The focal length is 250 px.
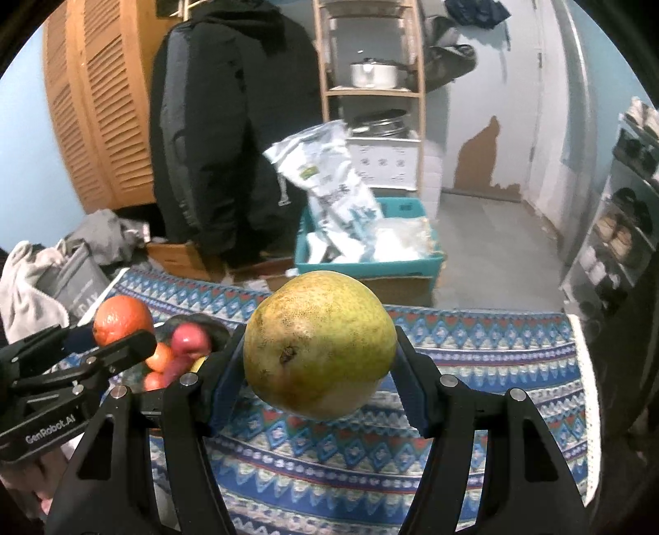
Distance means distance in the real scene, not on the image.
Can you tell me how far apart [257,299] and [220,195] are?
1.026 ft

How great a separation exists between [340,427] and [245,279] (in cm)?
69.2

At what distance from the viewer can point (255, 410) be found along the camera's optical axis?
304 millimetres

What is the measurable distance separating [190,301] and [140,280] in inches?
8.08

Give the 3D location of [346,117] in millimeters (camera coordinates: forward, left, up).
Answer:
(885, -109, 590)

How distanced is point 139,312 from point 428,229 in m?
0.521

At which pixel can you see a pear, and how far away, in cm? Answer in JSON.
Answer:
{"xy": [319, 343], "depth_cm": 7.0}

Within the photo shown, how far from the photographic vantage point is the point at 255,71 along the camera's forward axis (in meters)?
0.487

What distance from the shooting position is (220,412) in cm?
6.4

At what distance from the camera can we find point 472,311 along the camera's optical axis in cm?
38.7

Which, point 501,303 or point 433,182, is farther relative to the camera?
point 433,182

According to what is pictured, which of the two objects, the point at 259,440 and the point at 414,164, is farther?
the point at 414,164

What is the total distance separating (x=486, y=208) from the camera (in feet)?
4.381

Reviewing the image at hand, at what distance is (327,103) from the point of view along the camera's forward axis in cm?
63.3

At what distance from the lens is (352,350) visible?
0.073 meters

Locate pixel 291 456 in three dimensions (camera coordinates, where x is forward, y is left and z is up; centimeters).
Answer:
(26.0, 3.5, -24.5)

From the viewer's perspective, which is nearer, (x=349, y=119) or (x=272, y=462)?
(x=272, y=462)

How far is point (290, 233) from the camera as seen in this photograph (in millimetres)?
743
